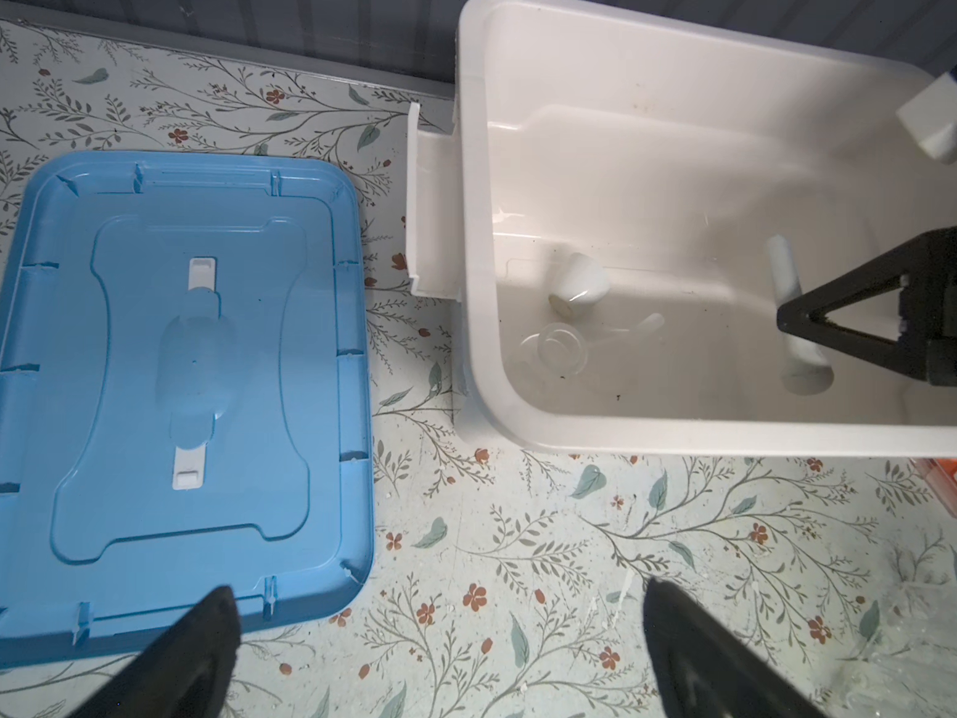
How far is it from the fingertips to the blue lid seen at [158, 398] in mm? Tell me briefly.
Around 283 millimetres to the blue lid seen at [158, 398].
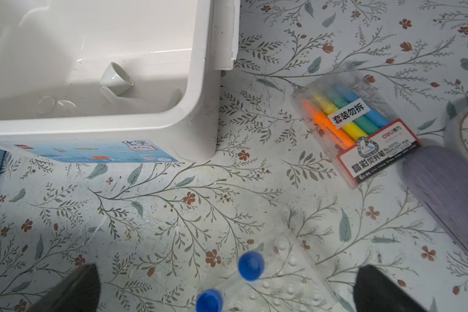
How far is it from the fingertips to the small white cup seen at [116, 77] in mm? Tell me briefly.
Around 381 millimetres to the small white cup seen at [116, 77].
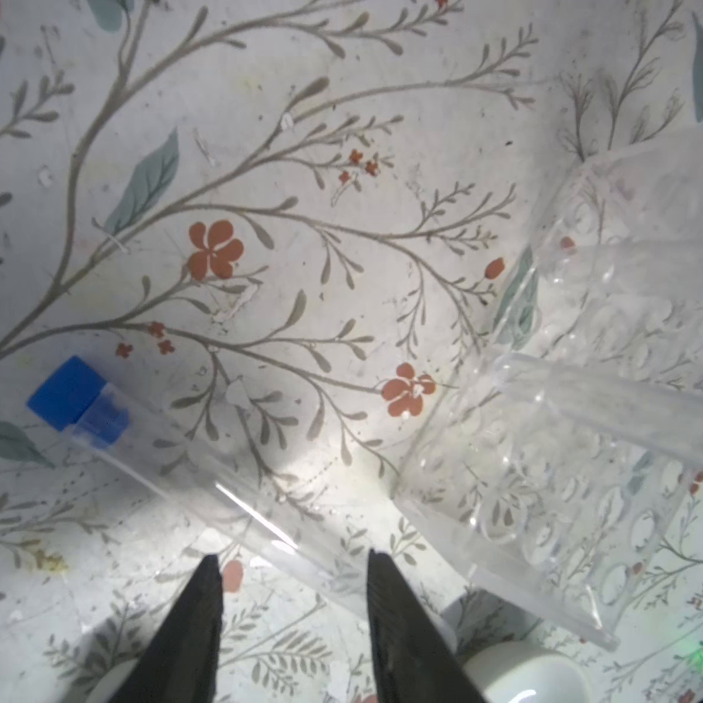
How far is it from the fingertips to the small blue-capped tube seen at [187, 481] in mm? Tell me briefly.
Around 41 millimetres to the small blue-capped tube seen at [187, 481].
